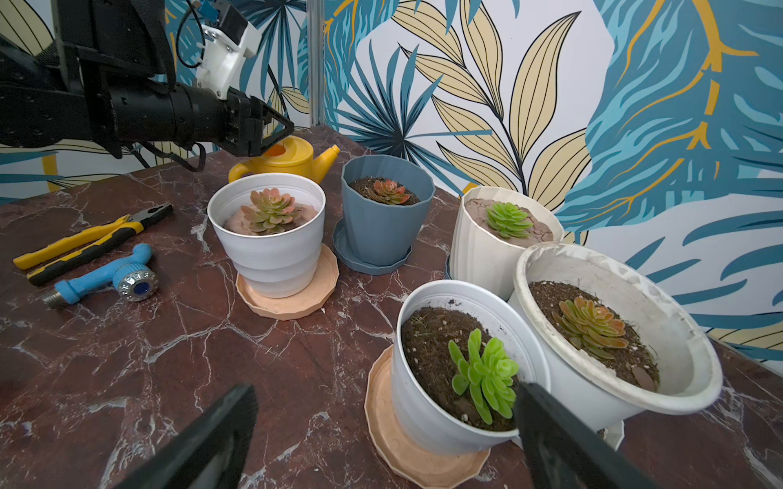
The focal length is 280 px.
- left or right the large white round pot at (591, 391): right
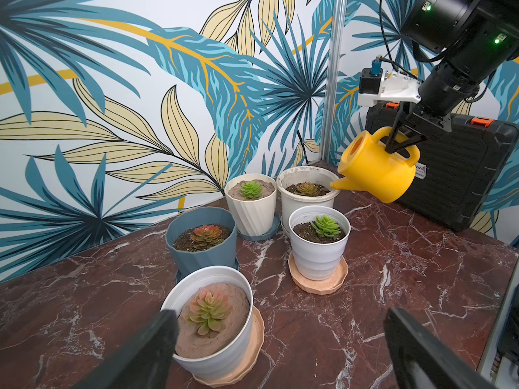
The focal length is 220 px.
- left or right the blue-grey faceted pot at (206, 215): left
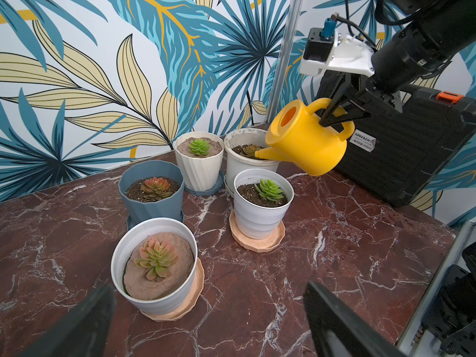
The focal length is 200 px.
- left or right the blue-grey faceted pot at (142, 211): left
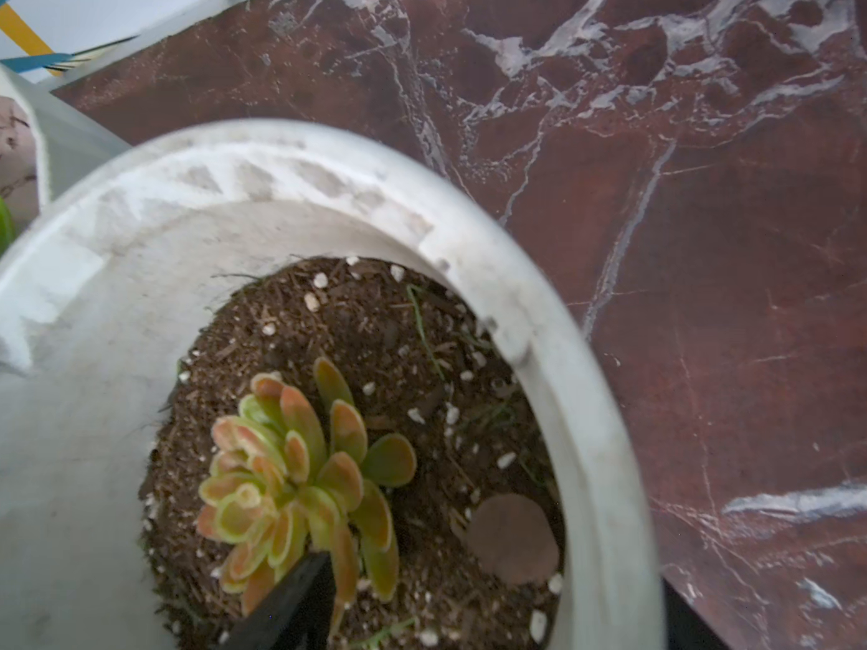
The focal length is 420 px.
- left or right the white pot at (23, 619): left
